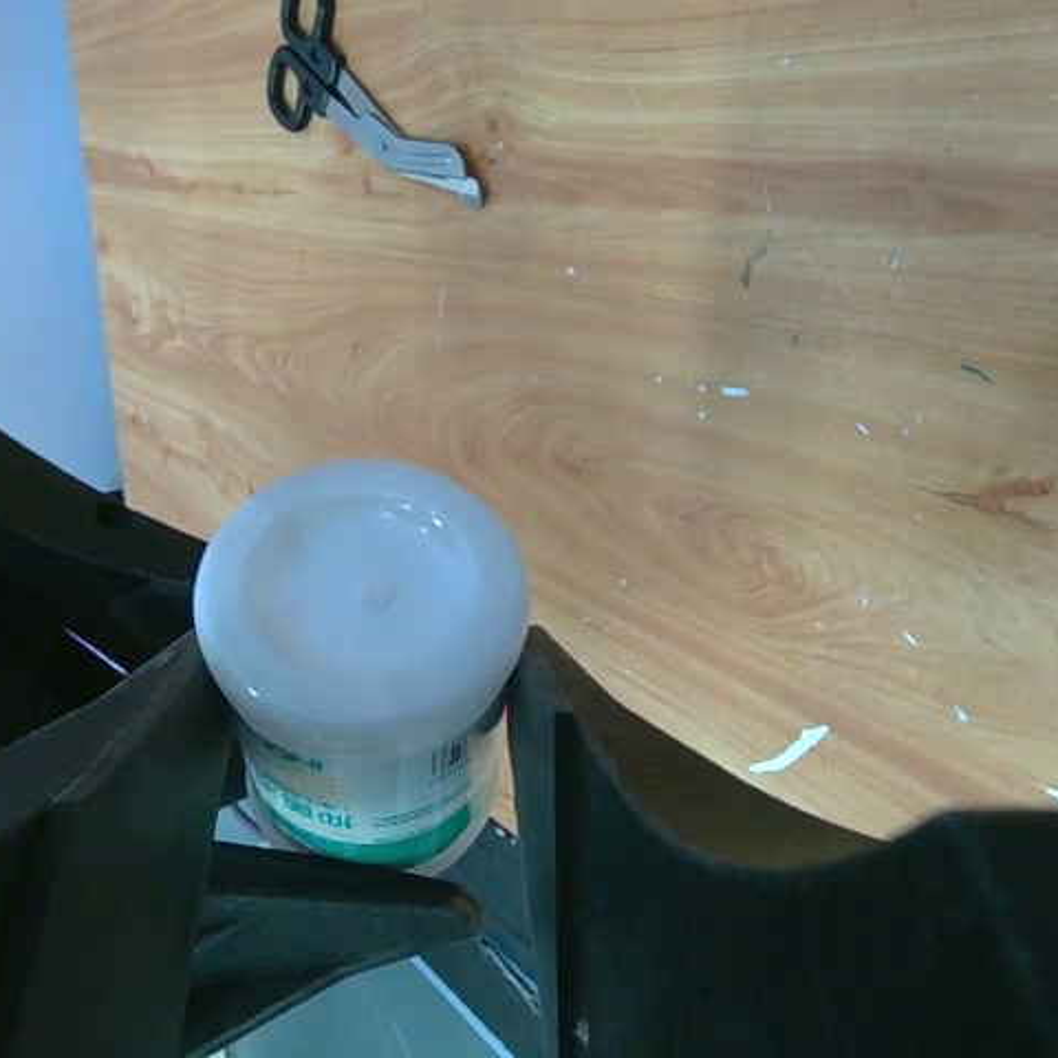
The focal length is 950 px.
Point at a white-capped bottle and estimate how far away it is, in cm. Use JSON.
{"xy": [358, 589], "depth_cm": 12.9}
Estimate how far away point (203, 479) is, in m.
0.589
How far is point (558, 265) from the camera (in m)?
0.305
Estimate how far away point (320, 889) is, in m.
0.150
